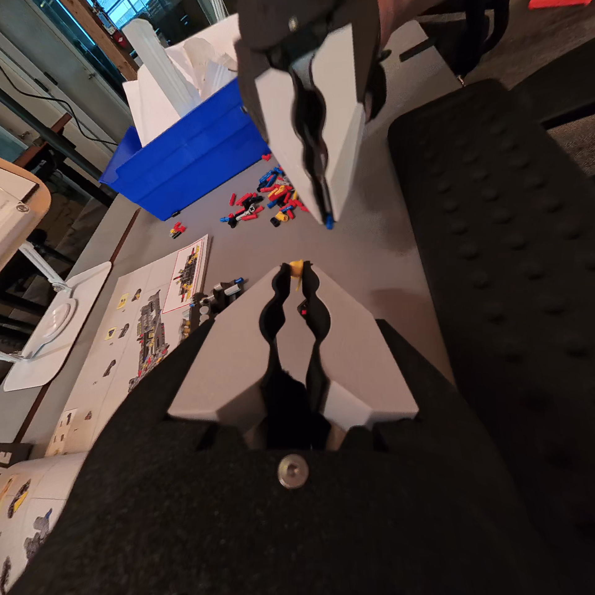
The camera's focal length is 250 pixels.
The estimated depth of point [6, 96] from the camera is 0.51 meters.
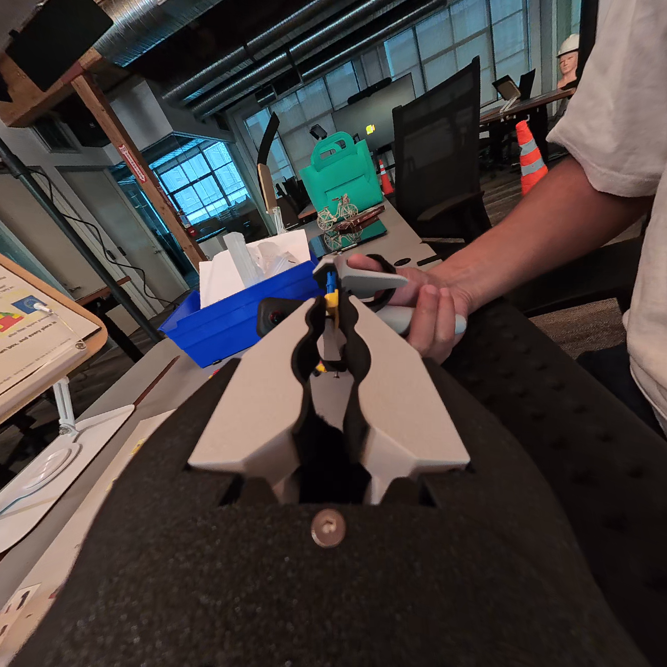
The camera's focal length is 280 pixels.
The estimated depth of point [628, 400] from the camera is 0.24 meters.
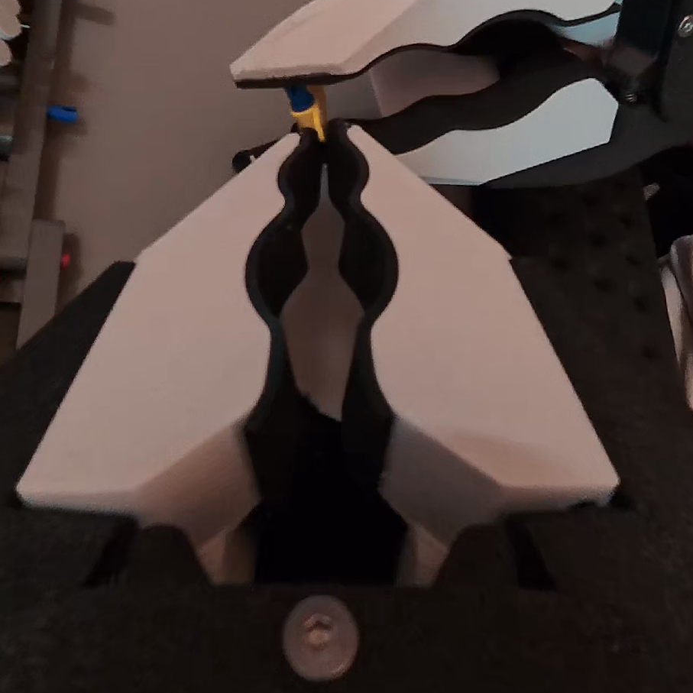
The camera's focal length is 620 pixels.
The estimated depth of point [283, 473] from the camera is 0.18 meters.
